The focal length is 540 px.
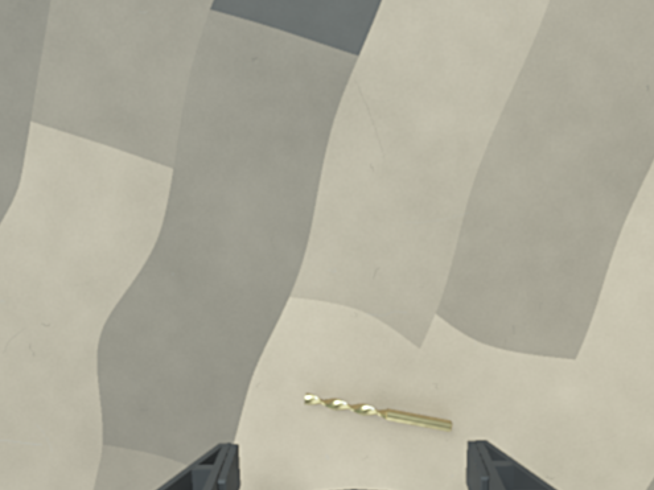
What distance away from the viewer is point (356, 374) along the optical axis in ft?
0.619

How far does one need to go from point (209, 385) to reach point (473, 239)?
0.341 ft

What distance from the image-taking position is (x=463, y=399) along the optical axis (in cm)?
18.8

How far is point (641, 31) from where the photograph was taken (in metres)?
0.155

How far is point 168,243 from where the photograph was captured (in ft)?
0.596

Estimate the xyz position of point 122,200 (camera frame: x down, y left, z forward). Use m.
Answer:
(-0.015, 0.066, 0.179)

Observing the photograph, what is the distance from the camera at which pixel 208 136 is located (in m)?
0.172

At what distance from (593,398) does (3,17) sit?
0.743 feet

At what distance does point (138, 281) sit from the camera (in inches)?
7.32

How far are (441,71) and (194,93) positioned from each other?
7.6 cm

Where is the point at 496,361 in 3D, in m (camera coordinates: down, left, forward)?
(0.040, -0.058, 0.184)

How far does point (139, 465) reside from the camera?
20.4cm

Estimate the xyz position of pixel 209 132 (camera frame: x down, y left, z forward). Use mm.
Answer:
(-35, 37, 172)

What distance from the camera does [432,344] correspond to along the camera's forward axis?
0.184 metres

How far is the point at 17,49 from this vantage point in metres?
0.170
